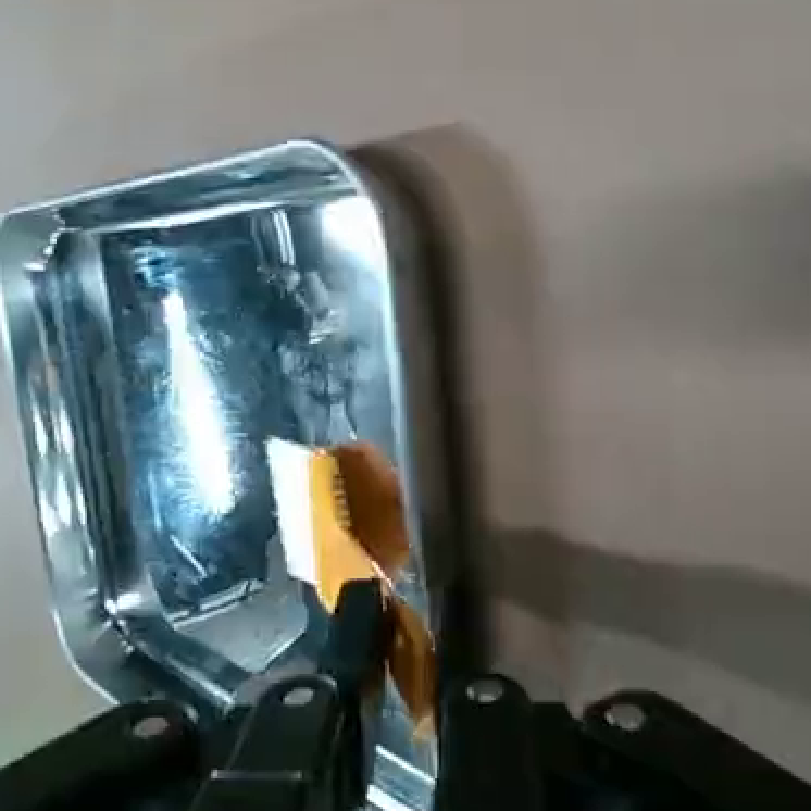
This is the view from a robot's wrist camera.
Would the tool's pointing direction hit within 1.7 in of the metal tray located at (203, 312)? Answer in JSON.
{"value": false}
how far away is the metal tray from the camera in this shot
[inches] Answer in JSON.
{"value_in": 11.0}
